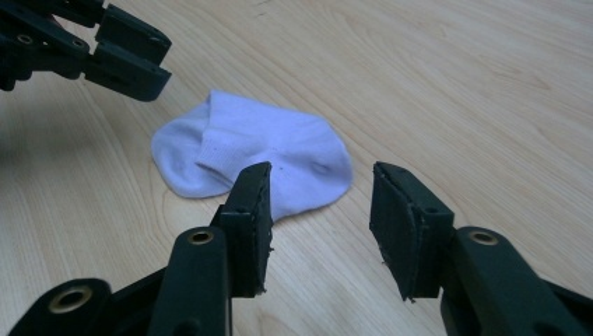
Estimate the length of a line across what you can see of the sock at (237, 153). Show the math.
Physical size ≈ 14.2 cm
Edges: (155, 132), (350, 183)
Apparent size = √((350 - 155)² + (183 - 132)²) = 202 px
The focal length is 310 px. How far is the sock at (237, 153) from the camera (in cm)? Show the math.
Distance from the camera = focal length · physical size / apparent size = 310 · 14.2 / 202 = 21.8 cm
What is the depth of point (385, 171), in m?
0.094
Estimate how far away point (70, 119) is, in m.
0.233
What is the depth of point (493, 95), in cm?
24.0
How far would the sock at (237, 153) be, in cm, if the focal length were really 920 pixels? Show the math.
Distance from the camera = focal length · physical size / apparent size = 920 · 14.2 / 202 = 64.7 cm
